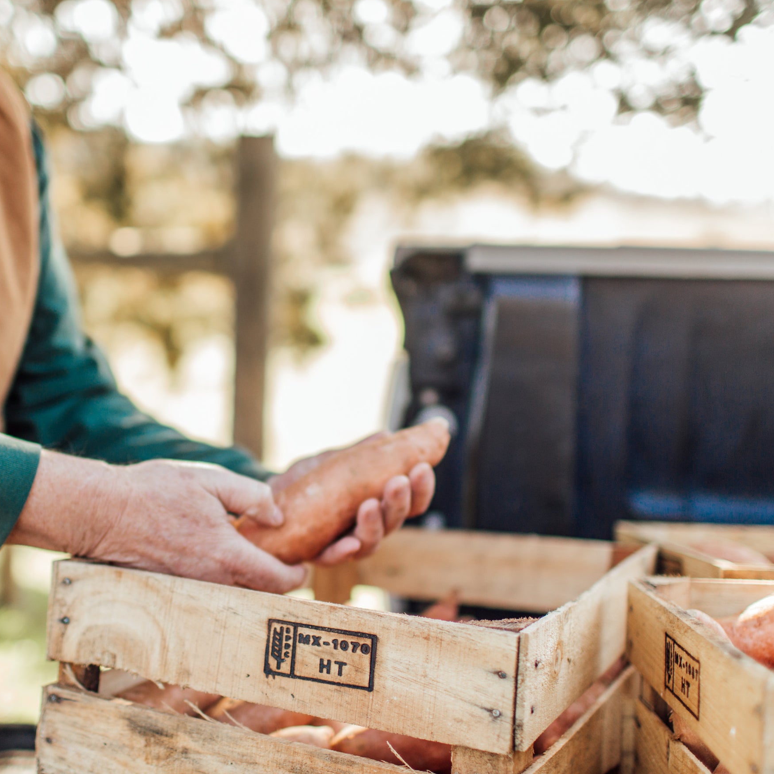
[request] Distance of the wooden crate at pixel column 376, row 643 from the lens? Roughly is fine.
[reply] 59 centimeters
